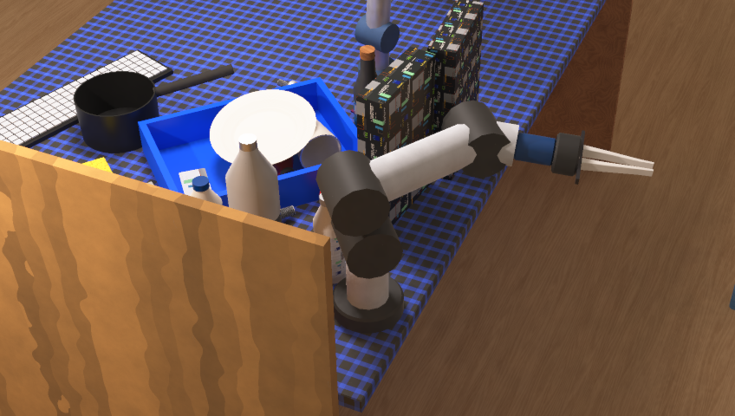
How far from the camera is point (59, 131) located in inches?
94.96

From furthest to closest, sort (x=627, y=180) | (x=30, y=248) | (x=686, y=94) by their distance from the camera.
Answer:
(x=686, y=94), (x=627, y=180), (x=30, y=248)

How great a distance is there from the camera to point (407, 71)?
202.9 centimetres

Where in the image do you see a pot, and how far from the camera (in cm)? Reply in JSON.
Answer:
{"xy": [123, 100], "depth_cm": 246.7}

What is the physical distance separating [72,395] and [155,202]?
582mm

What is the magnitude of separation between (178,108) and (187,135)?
0.137 meters

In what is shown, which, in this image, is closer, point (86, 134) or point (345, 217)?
point (345, 217)

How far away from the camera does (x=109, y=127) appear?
231.3 centimetres

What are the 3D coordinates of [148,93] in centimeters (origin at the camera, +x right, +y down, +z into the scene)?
(-47.0, -24.6, 242.8)

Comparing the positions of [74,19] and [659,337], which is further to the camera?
[74,19]

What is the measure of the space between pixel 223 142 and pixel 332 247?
0.416 metres

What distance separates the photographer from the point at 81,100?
7.863 ft

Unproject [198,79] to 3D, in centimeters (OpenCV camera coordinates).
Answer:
(-35.4, -27.0, 237.4)

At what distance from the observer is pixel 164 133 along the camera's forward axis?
2339mm

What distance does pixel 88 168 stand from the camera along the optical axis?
1.603m

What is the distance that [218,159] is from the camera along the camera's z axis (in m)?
2.332

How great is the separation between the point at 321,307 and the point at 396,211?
641 mm

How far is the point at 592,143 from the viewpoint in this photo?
3.510 m
